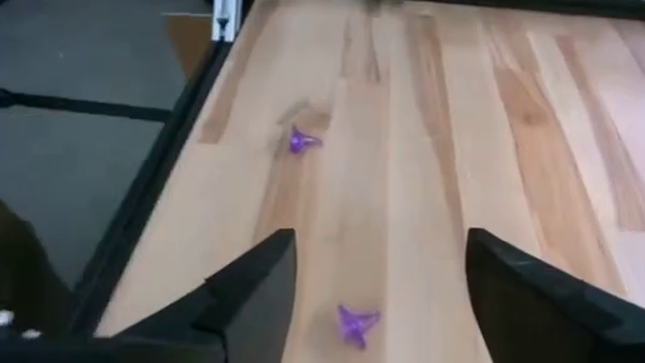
Find the distance between point (5, 128) and the camera. Measure in cm.
Answer: 154.0
Which is further off, point (394, 175) or point (485, 248)?
Answer: point (394, 175)
Which one is closer to the lens, point (46, 126) or point (278, 189), in this image?
Answer: point (278, 189)
Range to point (125, 164) (cm)?
Answer: 143.1
Point (414, 204) is how far from the camera (cm)?
Answer: 25.6
